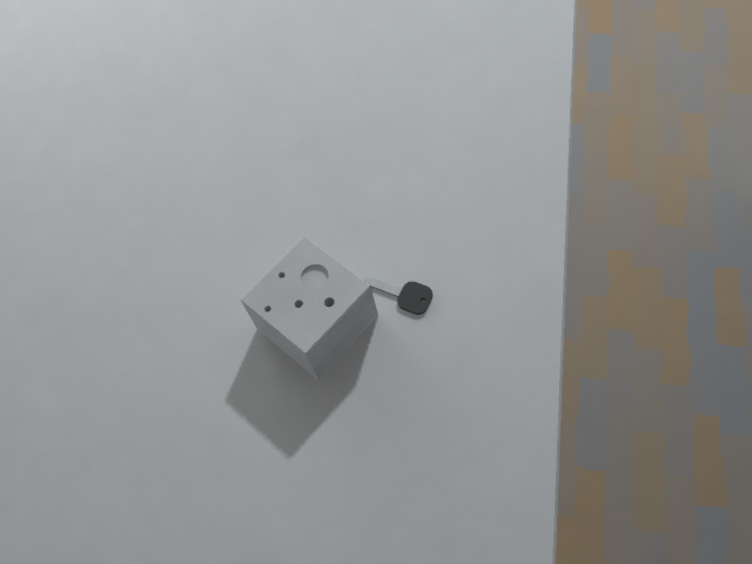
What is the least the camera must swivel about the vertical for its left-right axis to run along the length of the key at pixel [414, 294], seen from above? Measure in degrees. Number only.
26

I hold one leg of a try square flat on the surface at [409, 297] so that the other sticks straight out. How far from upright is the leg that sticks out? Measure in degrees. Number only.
0

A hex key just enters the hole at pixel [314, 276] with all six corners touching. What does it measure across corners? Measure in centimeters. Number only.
2

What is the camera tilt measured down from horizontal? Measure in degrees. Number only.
62

